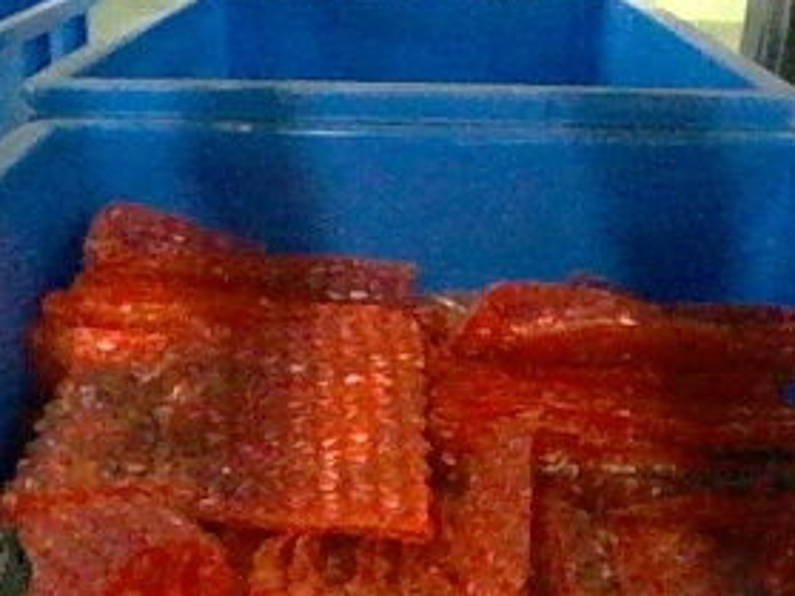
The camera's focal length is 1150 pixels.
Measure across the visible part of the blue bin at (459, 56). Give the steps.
Physical size ≈ 34.9 cm
Endpoints: (95, 51), (745, 61)
Size in the image = sqrt((745 - 95)^2 + (61 - 51)^2) = 650 px
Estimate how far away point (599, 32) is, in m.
0.924
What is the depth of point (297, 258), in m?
0.478
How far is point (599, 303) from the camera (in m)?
0.423
